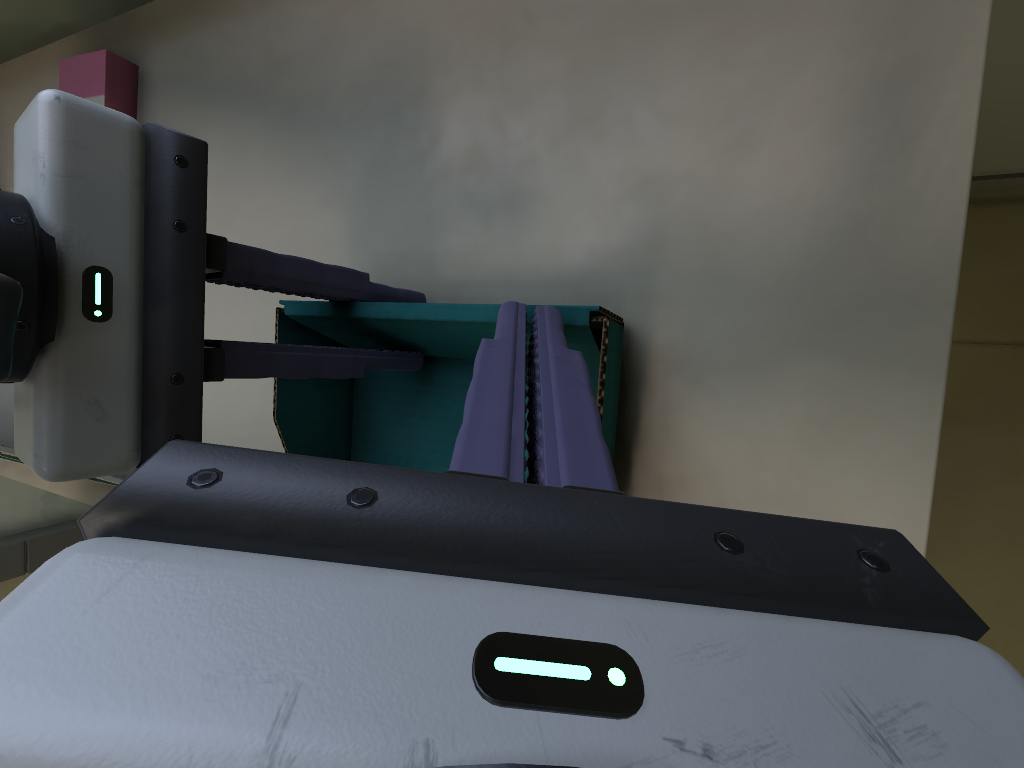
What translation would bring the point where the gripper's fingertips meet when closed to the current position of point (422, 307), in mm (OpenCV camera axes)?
(-53, -15, 32)

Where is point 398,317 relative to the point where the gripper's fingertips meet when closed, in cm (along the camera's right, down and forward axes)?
(-6.7, -1.1, 3.9)

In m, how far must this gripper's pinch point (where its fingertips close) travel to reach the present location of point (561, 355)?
0.054

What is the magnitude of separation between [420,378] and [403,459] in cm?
5.9

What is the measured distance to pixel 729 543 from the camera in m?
0.074

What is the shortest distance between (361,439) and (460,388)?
9.2 centimetres

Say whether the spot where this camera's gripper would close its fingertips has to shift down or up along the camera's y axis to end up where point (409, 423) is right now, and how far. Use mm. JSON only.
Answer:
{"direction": "down", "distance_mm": 52}

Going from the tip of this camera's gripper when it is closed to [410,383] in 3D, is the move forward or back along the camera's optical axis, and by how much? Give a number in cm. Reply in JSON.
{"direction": "forward", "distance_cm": 11.3}

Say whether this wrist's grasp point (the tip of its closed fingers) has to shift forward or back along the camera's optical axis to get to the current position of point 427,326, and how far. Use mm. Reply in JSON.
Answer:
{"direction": "forward", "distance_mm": 41}

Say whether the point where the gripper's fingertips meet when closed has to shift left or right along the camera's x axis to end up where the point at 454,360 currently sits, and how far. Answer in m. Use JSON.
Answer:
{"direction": "left", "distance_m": 0.045}

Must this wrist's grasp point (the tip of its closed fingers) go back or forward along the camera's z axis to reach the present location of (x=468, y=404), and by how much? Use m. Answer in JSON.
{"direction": "back", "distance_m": 0.086}

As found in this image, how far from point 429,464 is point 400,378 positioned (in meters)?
0.063

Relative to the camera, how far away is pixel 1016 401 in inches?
32.58

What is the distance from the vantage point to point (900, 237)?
211 mm

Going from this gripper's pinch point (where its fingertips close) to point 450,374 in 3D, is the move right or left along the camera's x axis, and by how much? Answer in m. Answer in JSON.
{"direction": "left", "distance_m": 0.048}

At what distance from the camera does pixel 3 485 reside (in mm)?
989

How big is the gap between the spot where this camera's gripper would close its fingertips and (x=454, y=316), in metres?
0.045

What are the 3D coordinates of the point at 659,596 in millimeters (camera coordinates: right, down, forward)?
(21, 30, 65)

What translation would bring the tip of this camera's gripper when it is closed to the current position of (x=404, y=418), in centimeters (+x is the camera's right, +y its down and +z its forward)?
(-8.2, 4.8, 11.6)

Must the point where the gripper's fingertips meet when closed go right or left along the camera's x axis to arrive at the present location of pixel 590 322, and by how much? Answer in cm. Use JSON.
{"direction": "right", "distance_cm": 2.9}
